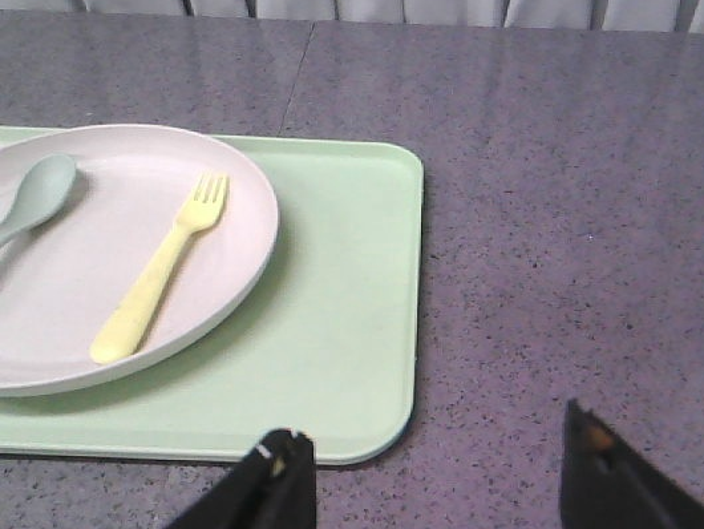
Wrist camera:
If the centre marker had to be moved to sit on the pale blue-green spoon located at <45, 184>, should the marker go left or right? left
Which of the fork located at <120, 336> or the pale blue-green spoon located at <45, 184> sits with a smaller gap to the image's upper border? the pale blue-green spoon
